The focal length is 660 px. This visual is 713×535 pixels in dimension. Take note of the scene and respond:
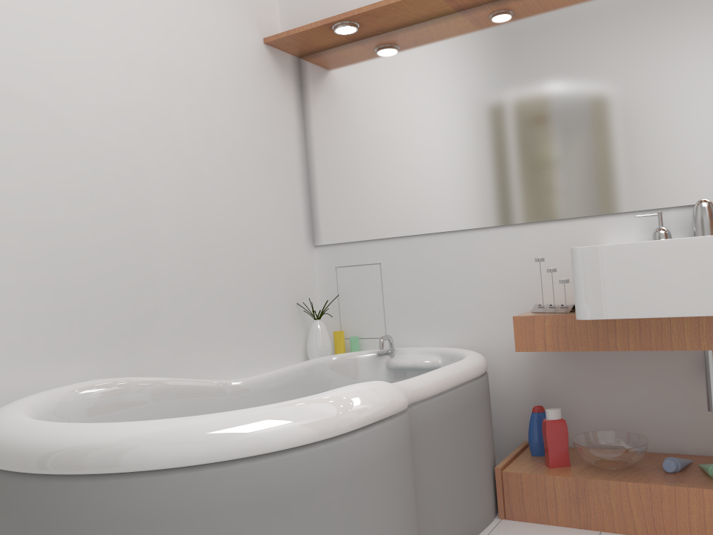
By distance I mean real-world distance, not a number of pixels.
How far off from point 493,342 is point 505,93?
992 mm

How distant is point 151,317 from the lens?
2217mm

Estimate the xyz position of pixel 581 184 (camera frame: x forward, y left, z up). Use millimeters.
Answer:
(2454, -841, 312)

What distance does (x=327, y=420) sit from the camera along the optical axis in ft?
4.21

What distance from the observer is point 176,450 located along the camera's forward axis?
3.80 feet

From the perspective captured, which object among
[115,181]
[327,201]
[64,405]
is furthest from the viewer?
[327,201]

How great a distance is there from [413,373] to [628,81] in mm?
1376

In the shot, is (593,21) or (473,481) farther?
(593,21)

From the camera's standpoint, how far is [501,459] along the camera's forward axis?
8.71 feet

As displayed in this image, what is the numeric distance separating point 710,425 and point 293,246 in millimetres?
1773

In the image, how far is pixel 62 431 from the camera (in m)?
1.22

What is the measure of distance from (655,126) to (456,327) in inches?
42.1

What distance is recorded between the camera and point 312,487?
1.24 m

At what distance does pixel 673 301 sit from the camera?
182cm

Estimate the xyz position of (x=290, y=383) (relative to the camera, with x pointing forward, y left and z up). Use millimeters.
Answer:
(2438, 243, -431)

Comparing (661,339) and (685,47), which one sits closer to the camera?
(661,339)

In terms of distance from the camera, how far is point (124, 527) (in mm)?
1148

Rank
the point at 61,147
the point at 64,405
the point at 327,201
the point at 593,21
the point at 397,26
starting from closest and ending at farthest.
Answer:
the point at 64,405 → the point at 61,147 → the point at 593,21 → the point at 397,26 → the point at 327,201

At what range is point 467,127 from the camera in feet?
8.78

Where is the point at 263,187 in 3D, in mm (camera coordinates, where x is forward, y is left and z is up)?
(2786, 394, 337)

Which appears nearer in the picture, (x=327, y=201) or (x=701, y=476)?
(x=701, y=476)

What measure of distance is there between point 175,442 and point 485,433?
1.37 metres

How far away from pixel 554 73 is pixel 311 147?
1.13 m
